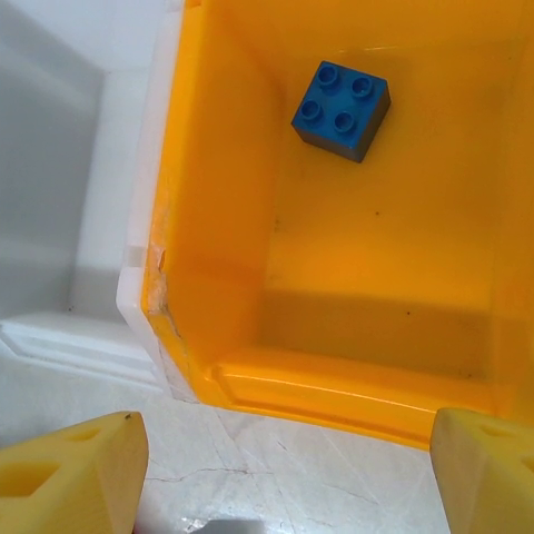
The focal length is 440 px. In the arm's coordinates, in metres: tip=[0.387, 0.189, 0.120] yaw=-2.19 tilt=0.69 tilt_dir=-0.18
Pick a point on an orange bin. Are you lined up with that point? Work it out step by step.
Orange bin: at (352, 379)
Where the gripper would land if lowered straight down: (345, 396)
Offset right in the picture ~ 0.002 m
Offset up in the picture ~ 0.006 m
Picture right, in the arm's axes = (cos(yaw), sin(yaw)) = (cos(-2.19), sin(-2.19)) = (-0.580, -0.814)
Picture up, in the arm's axes = (-sin(yaw), cos(yaw)) = (0.814, -0.580)
Move = offset right * picture right + offset up * picture up = 0.002 * (-0.580, -0.814) + 0.006 * (0.814, -0.580) = (0.004, -0.005) m
Target = tip + move = (0.387, 0.189) + (0.004, -0.005) = (0.391, 0.184) m
Distance to move = sqrt(0.004**2 + (-0.005)**2) = 0.006 m
Lined up (within 0.02 m)? 0.006 < 0.02, so yes
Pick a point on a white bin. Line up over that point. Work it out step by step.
White bin: at (30, 189)
Where the gripper would land if lowered straight down: (345, 396)
Offset right in the picture ~ -0.160 m
Offset up in the picture ~ 0.095 m
Picture right, in the arm's axes = (cos(yaw), sin(yaw)) = (cos(-2.19), sin(-2.19)) = (-0.580, -0.814)
Picture up, in the arm's axes = (-sin(yaw), cos(yaw)) = (0.814, -0.580)
Move = offset right * picture right + offset up * picture up = -0.160 * (-0.580, -0.814) + 0.095 * (0.814, -0.580) = (0.170, 0.075) m
Target = tip + move = (0.387, 0.189) + (0.170, 0.075) = (0.557, 0.264) m
Distance to move = sqrt(0.170**2 + 0.075**2) = 0.186 m
Already lined up (within 0.02 m)? 0.186 >= 0.02, so no
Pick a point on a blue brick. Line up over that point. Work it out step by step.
Blue brick: at (340, 109)
Where the gripper would land if lowered straight down: (345, 396)
Offset right in the picture ~ -0.003 m
Offset up in the picture ~ 0.116 m
Picture right, in the arm's axes = (cos(yaw), sin(yaw)) = (cos(-2.19), sin(-2.19)) = (-0.580, -0.814)
Picture up, in the arm's axes = (-sin(yaw), cos(yaw)) = (0.814, -0.580)
Move = offset right * picture right + offset up * picture up = -0.003 * (-0.580, -0.814) + 0.116 * (0.814, -0.580) = (0.096, -0.065) m
Target = tip + move = (0.387, 0.189) + (0.096, -0.065) = (0.483, 0.124) m
Distance to move = sqrt(0.096**2 + (-0.065)**2) = 0.116 m
Already lined up (within 0.02 m)? 0.116 >= 0.02, so no
